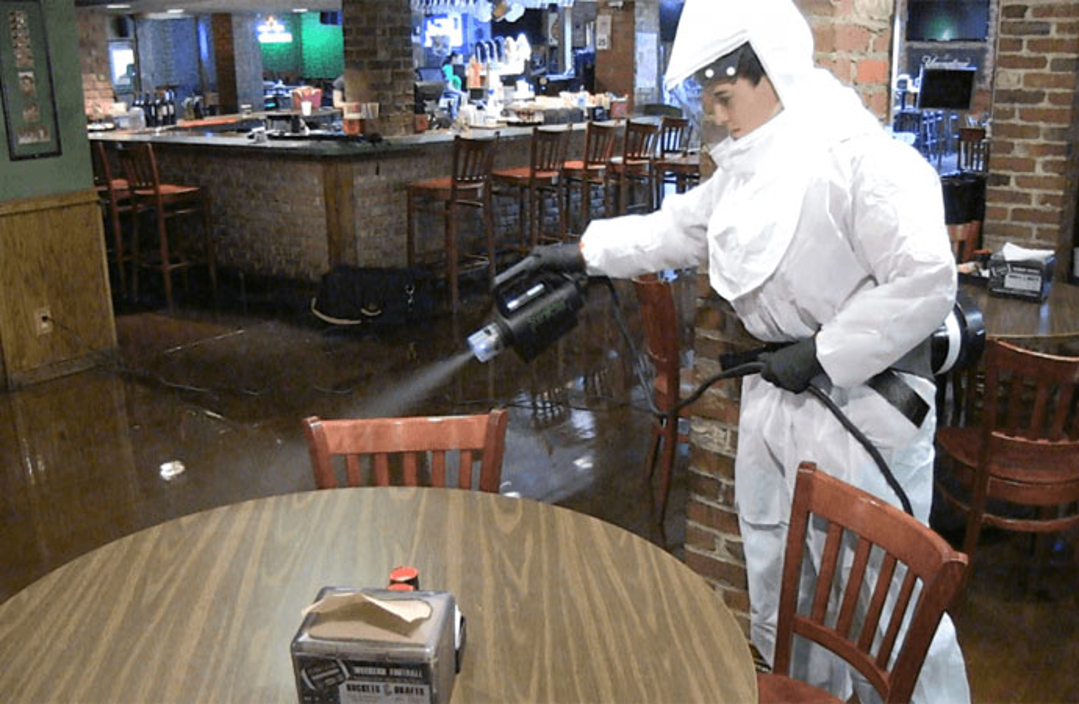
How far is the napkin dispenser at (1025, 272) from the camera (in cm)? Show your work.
Edge pixels: (988, 266), (1051, 277)
Actual size: about 21.5 cm
Apparent size = sqrt((1051 - 988)^2 + (277 - 266)^2) = 64 px
Focal length: about 1030 px
Distance = focal length * actual size / apparent size = 1030 * 21.5 / 64 = 346.0 cm
